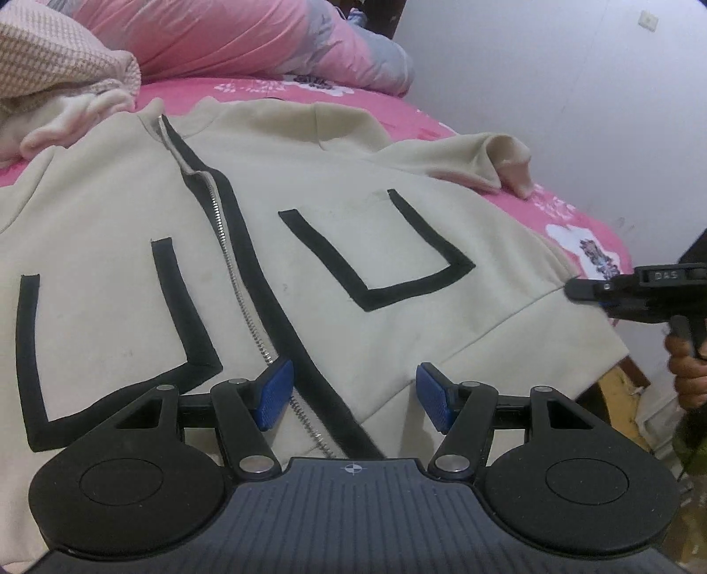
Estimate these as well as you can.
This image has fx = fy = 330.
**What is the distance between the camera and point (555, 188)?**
About 46 inches.

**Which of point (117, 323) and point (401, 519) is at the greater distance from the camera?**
Point (117, 323).

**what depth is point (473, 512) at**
About 2 inches.

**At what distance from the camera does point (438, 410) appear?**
About 4 inches.

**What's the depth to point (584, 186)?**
About 42 inches.

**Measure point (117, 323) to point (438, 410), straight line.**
About 6 inches.

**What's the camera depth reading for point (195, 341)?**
About 6 inches.

